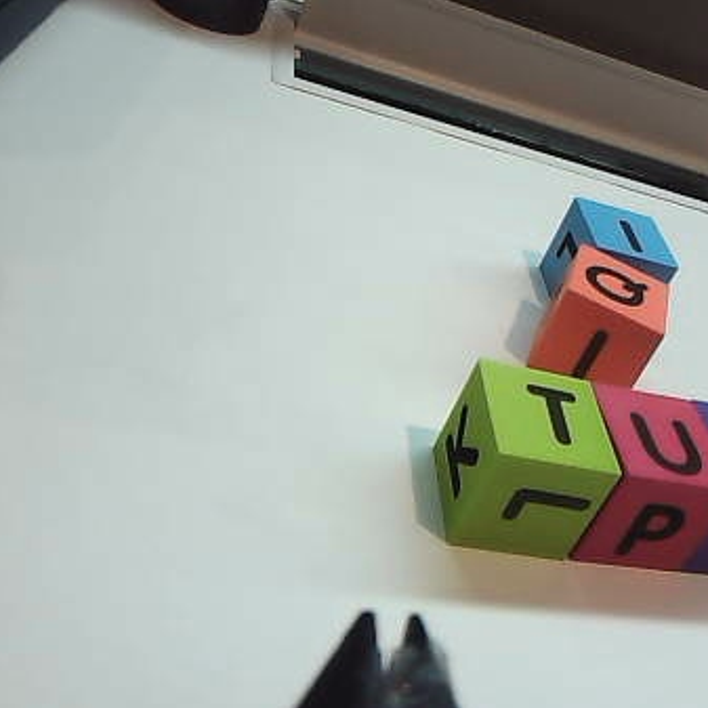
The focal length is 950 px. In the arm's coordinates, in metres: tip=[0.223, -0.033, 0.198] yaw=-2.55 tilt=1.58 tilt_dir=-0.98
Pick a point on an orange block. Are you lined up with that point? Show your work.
Orange block: pixel (604, 314)
Going straight down, the gripper lands: below the picture
Offset right in the picture ≈ 0.112 m
Offset up in the picture ≈ 0.317 m
Picture right, in the arm's axes = (cos(yaw), sin(yaw)) = (cos(-2.55), sin(-2.55)) = (-0.830, -0.558)
Picture up, in the arm's axes = (-sin(yaw), cos(yaw)) = (0.558, -0.830)
Move = offset right * picture right + offset up * picture up = 0.112 * (-0.830, -0.558) + 0.317 * (0.558, -0.830) = (0.084, -0.326) m
Goal = tip + move = (0.223, -0.033) + (0.084, -0.326) = (0.307, -0.359) m
Distance to move = sqrt(0.084^2 + (-0.326)^2) = 0.337 m
Lined up (within 0.02 m)? 0.337 >= 0.02, so no
